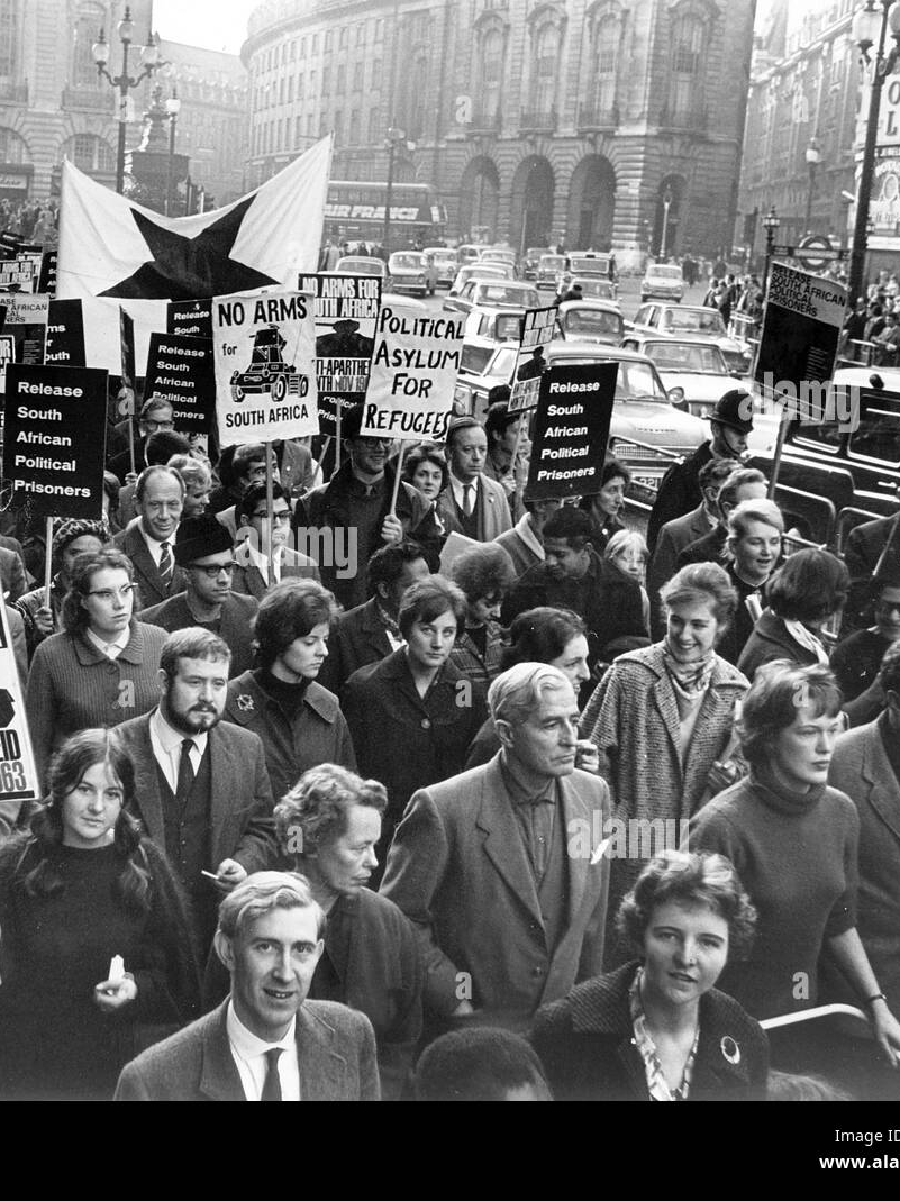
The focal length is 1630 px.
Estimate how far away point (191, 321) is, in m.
10.18
